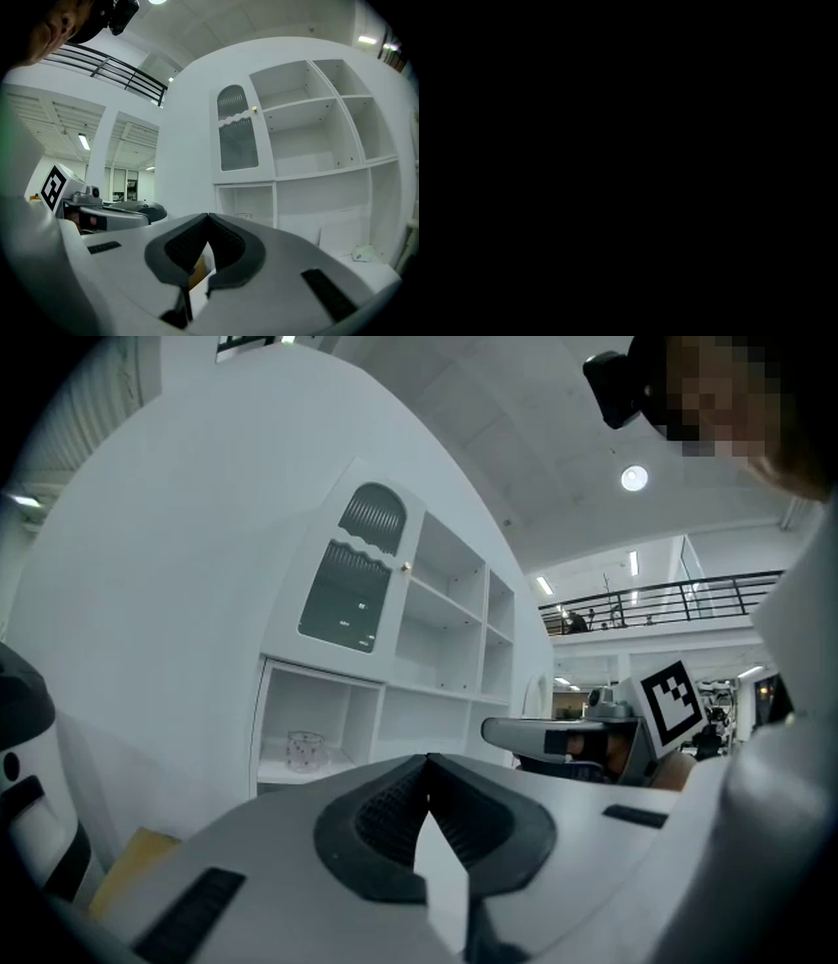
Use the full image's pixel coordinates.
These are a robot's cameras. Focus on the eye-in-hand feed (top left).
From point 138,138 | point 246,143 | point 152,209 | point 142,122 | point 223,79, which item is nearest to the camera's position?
point 246,143

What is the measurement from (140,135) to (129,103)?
3.354 feet

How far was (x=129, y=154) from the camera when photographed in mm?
3024

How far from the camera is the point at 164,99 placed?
73.90 inches

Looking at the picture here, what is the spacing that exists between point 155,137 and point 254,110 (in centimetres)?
254.1

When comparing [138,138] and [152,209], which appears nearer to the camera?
[152,209]

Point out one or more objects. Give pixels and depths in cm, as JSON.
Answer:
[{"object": "cabinet door", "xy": [237, 133], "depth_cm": 46.2}]

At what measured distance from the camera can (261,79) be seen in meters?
0.477

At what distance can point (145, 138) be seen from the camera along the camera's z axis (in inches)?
90.52

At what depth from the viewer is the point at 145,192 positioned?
5.277 m

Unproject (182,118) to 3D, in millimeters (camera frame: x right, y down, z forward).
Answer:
(-365, -615, 1211)

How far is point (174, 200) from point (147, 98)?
7.135 feet

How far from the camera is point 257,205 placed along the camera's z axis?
568 millimetres

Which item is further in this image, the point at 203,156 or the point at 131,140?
the point at 131,140

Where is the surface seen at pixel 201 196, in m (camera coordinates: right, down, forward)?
(-0.077, 0.275, 0.845)

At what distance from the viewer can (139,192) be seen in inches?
200.61

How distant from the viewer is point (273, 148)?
566 millimetres

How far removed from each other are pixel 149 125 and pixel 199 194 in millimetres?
1630
